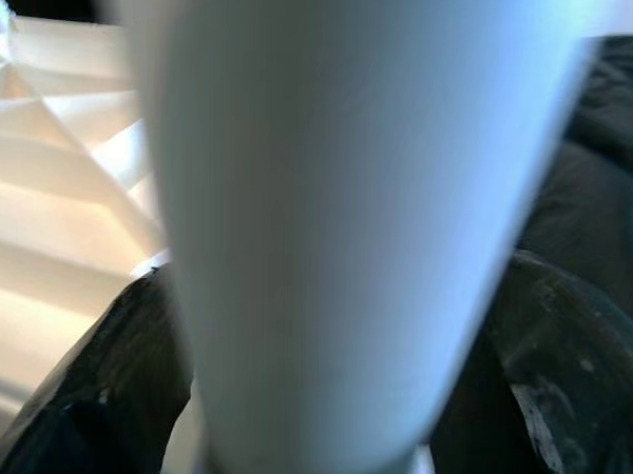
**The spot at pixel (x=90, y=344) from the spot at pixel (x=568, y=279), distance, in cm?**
Best guess: 7.6 cm.

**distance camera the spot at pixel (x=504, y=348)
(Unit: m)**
Roughly 0.068 m.

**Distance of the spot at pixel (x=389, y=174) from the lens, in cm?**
Looks like 5.0 cm.

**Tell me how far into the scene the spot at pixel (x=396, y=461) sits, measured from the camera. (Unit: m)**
0.062 m.

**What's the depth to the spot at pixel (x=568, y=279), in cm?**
It's 7.0 cm away.

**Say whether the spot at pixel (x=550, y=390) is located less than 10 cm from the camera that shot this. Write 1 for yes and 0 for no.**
1

